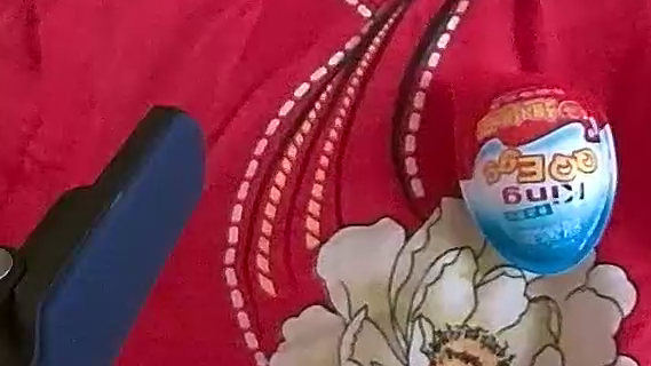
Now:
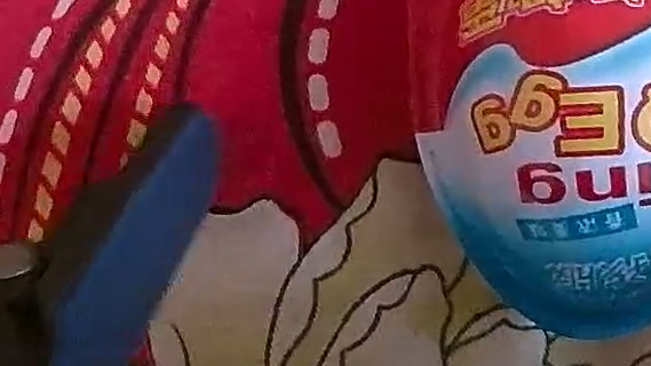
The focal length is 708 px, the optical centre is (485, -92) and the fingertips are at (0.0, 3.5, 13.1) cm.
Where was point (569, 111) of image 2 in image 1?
[521, 164]
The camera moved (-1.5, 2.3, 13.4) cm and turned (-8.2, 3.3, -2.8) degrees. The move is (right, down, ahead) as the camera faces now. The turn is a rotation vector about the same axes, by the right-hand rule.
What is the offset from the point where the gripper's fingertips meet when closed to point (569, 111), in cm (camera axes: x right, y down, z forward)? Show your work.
Match in image 1: (521, 164)
Lens distortion: small
With the camera's turn undone = (521, 164) rotated by (8.2, -3.3, 2.8) degrees = (470, 55)
Shift in x = 470 − 569 = -99 px
Pixels from centre = 470 − 485 = -15 px
Depth = (focal length × move right − pixels from centre × move ahead) ÷ shift = (708 × (-1.5) − (-15) × 13.4) ÷ (-99) = (-1062 − (-201)) ÷ (-99) = -861 ÷ (-99) = 8.7 cm
Right of the camera = (x − centre x) × depth ÷ focal length = (569 − 485) × 8.7 ÷ 708 = 1.0 cm
Down from the camera = (y − centre y) × depth ÷ focal length = (111 − (-92)) × 8.7 ÷ 708 = 2.5 cm
From the fingertips = (right, down, depth) − fingertips = (1.0, 2.5, 8.7) − (0.0, 3.5, 13.1) = (1.0, -1.0, -4.4) cm
Between the fingers? no
